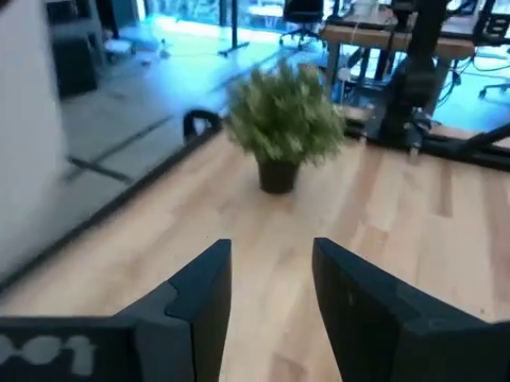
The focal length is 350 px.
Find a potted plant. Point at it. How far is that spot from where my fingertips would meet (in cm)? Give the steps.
Where the fingertips would meet: pixel (276, 254), depth ≈ 11.0 cm
Potted plant: pixel (286, 125), depth ≈ 48.6 cm
Ahead = object depth - fingertip depth = 48.6 - 11.0 = 37.6 cm
Right of the fingertips ≈ 4.9 cm
Down from the fingertips ≈ -11.6 cm
Distance = sqrt(ahead^2 + right^2 + down^2) = sqrt(37.6^2 + 4.9^2 + (-11.6)^2) = 39.7 cm
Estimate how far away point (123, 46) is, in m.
4.122
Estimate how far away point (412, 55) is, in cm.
65.0
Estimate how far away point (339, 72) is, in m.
2.001
